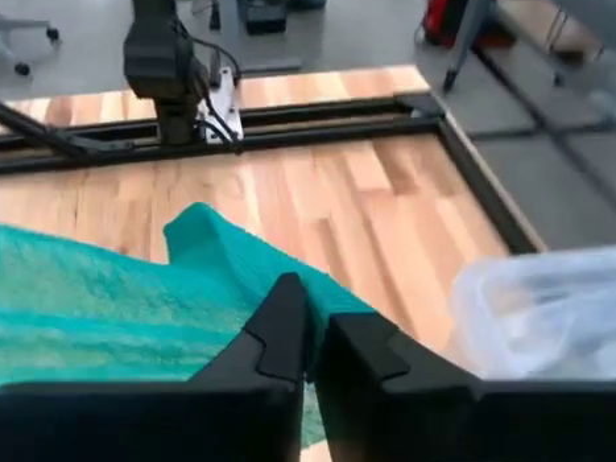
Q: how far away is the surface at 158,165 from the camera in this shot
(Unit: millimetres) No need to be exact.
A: 563 millimeters
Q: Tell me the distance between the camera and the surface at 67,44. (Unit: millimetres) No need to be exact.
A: 2334 millimeters
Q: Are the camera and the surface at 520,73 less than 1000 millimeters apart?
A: no
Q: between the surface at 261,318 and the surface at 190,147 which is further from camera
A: the surface at 190,147
